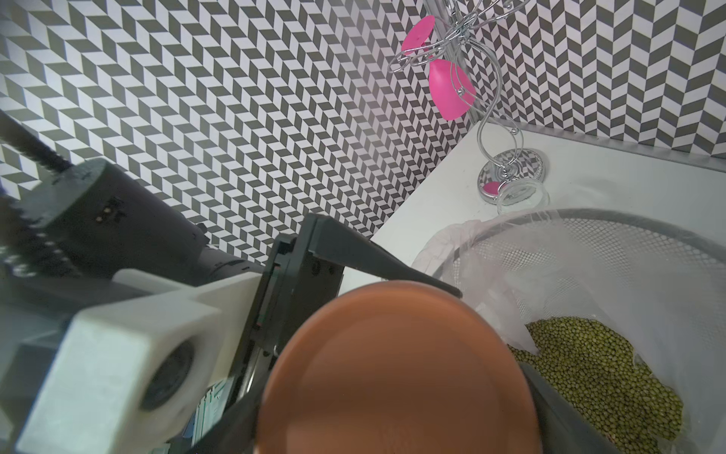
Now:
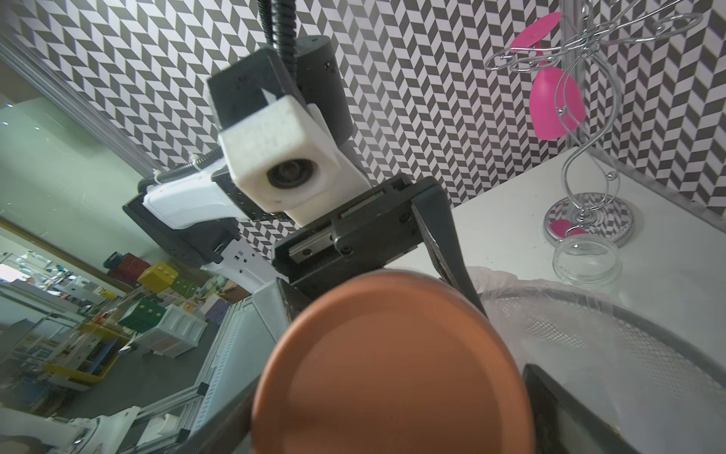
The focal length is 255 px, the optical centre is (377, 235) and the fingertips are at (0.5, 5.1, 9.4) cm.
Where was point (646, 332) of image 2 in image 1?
[585, 218]
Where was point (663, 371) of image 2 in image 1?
[606, 242]
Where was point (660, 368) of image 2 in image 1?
[603, 242]
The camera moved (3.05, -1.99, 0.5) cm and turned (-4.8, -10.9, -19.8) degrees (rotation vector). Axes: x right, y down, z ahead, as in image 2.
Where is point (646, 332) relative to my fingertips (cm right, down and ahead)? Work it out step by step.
Match in image 1: (585, 218)
Lens distortion: small, but non-square pixels can throw off triangulation
Depth ~ 16.5 cm
Right of the camera ~ 17.5 cm
Down from the camera ~ 5.9 cm
From the fingertips = (right, down, depth) - fingertips = (17.5, 5.9, 16.5) - (0.5, 5.1, 9.4) = (17.0, 0.8, 7.1) cm
Is that point where the fingertips would close? no
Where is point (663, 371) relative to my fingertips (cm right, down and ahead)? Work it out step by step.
Match in image 1: (606, 242)
Lens distortion: small, but non-square pixels can throw off triangulation
Depth ~ 16.1 cm
Right of the camera ~ 18.2 cm
Down from the camera ~ 8.0 cm
From the fingertips = (right, down, depth) - fingertips = (18.2, 8.0, 16.1) - (0.5, 5.1, 9.4) = (17.7, 2.9, 6.7) cm
Is that point where the fingertips would close? no
